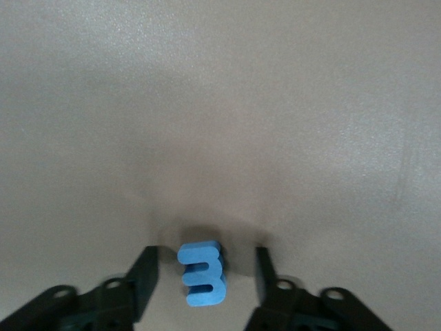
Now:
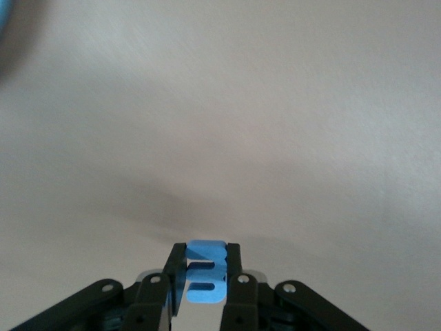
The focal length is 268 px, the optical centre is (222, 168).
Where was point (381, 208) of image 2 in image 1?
[399, 162]
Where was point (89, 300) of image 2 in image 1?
on the gripper
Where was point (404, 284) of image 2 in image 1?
[425, 275]
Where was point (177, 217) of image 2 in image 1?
[108, 162]
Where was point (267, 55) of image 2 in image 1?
out of view
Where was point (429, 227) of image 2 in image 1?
out of view
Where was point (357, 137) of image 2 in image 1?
[371, 52]
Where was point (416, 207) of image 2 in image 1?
out of view
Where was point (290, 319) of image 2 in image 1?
on the gripper
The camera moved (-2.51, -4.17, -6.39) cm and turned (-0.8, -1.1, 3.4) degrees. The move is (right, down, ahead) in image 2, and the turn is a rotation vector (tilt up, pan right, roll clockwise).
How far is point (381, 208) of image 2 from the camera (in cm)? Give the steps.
In image 1: (399, 162)
Lens distortion: small
With the camera's turn undone = (399, 162) rotated by (0.8, 1.1, -3.4) degrees = (406, 147)
Disparity in y = 147 − 208 = -61 px
Pixels from centre = 147 − 168 = -21 px
Depth = (focal length × move down − pixels from centre × move ahead) / disparity = (268 × (-4.17) − (-21) × (-6.39)) / (-61) = (-1117.56 − 134.19) / (-61) = -1251.75 / (-61) = 20.5 cm
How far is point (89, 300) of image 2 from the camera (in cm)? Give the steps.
In image 1: it moves with the camera, so can't triangulate
Depth ≈ 10.1 cm
